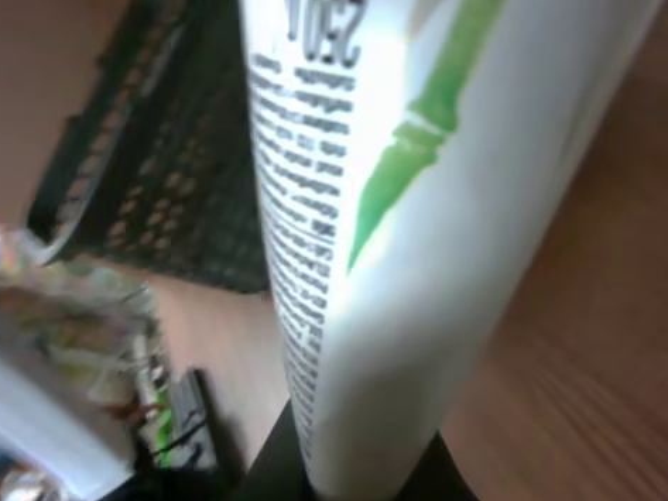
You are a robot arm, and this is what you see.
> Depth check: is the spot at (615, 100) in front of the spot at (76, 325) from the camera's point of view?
yes
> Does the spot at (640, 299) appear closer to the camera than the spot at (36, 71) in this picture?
yes
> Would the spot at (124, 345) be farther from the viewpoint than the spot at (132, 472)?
yes
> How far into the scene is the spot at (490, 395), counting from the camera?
around 37.7 cm
